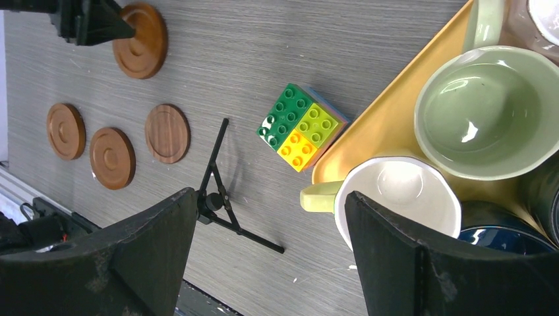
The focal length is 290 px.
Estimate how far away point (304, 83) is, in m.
0.331
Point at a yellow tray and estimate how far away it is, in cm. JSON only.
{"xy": [379, 133], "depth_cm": 30.0}
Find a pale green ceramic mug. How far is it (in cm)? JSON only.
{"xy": [486, 122], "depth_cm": 25.4}
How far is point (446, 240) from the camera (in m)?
0.082
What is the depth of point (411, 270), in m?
0.078
